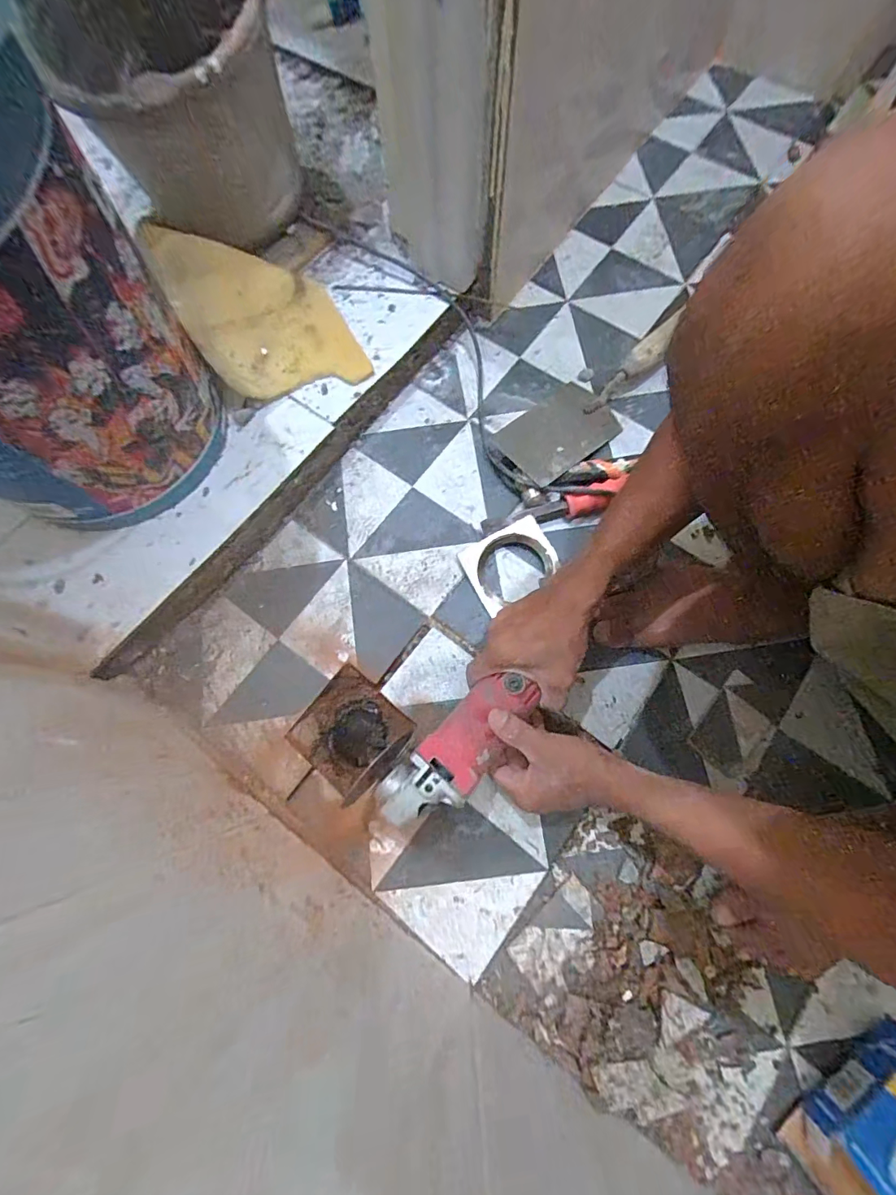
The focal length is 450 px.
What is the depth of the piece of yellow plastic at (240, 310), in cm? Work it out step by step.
Edges: (140, 224), (373, 374)
Real span ≈ 33.7 cm
Span in pixels = √((373 − 140)² + (374 − 224)²) = 277 px
Depth = focal length × real span ÷ span in pixels = 450 × 33.7 ÷ 277 = 54.7 cm
